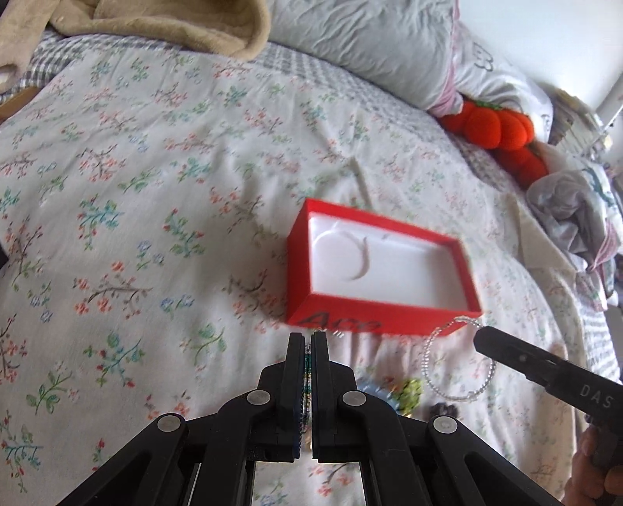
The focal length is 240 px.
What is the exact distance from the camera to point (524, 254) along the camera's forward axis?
51.4cm

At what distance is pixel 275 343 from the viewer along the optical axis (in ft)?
0.702

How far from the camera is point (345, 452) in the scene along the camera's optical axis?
0.217ft

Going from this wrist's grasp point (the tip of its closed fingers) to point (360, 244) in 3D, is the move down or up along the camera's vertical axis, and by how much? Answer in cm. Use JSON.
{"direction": "up", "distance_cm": 5.1}

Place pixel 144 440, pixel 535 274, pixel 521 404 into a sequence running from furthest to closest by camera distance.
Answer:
1. pixel 535 274
2. pixel 521 404
3. pixel 144 440

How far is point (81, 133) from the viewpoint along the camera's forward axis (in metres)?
0.231

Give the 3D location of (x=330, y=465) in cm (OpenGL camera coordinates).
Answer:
(1.3, -14.8, -17.1)

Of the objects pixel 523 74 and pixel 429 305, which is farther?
pixel 523 74

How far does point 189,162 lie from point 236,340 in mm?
194

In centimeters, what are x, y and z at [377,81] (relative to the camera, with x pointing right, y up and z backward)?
(17.4, 48.2, -64.7)

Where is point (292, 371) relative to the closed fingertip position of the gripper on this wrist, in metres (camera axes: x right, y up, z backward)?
(-0.007, -0.002, 0.038)

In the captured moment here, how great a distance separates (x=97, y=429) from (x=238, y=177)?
26.6 centimetres

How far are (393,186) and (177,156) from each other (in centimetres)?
31.9

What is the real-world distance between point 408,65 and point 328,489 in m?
0.812

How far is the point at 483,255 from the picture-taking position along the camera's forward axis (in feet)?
1.348

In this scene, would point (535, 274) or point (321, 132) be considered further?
point (535, 274)

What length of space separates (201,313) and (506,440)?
0.351 metres

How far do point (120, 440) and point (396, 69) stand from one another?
32.58 inches

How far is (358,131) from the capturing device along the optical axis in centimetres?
43.9

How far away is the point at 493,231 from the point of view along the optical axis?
52.3 cm

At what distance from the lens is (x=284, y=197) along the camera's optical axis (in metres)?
0.301

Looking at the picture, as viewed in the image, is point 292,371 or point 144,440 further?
point 292,371

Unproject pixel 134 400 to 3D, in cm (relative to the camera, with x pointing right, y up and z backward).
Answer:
(-11.4, -8.8, -14.3)

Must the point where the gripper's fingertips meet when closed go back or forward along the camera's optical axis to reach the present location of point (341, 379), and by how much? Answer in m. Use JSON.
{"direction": "back", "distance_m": 0.039}

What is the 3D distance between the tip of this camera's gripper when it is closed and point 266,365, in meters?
0.089

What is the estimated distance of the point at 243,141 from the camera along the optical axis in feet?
1.141

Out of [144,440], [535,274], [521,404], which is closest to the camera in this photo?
[144,440]
